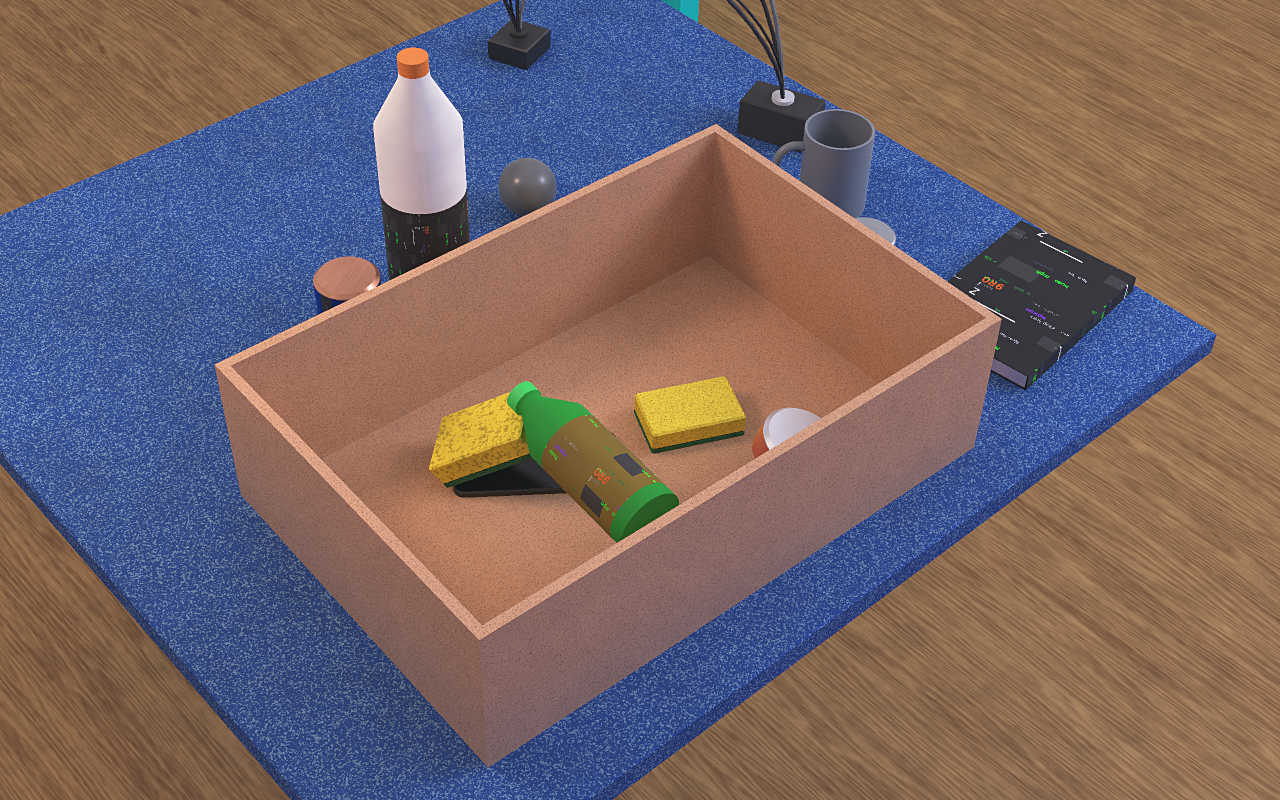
<question>camera to the surface at (717, 249) distance pls</question>
<answer>1.93 m</answer>
<question>i need the depth for the sponge @ (478, 442)</question>
<answer>1.64 m</answer>
<question>Camera distance of the surface at (344, 277)?</question>
<answer>1.72 m</answer>
<question>Let me check the distance from the sponge @ (478, 442) to the bottle @ (590, 463).</question>
<answer>0.15 m</answer>
<question>What's the distance to the mug @ (835, 157) from the camera position?</question>
<answer>1.93 m</answer>
